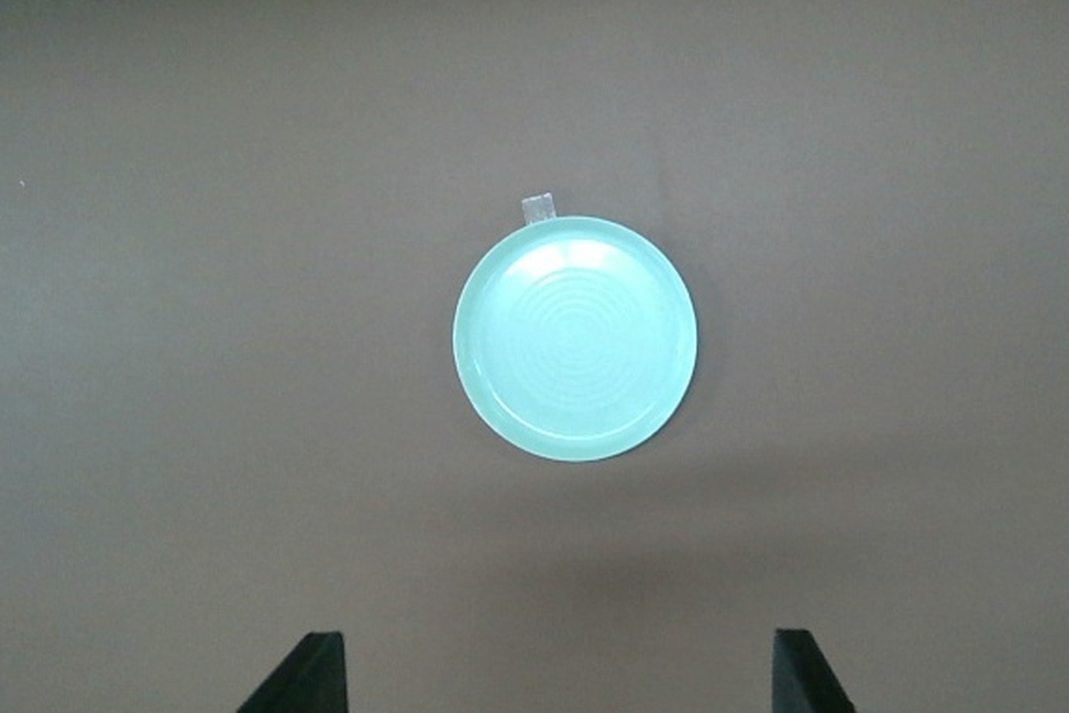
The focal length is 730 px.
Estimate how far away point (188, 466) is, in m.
0.592
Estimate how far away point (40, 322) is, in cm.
59.1
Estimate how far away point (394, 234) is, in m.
0.565
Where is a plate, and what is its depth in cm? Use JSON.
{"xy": [575, 335], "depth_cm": 55.7}
